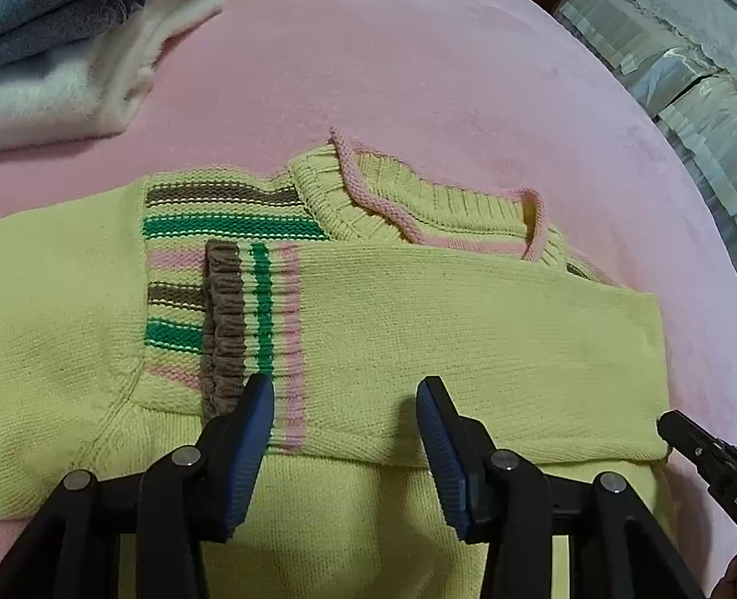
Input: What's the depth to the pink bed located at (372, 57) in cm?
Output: 25.5cm
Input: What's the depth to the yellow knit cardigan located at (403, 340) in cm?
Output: 13.3cm
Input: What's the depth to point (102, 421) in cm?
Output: 8.6cm
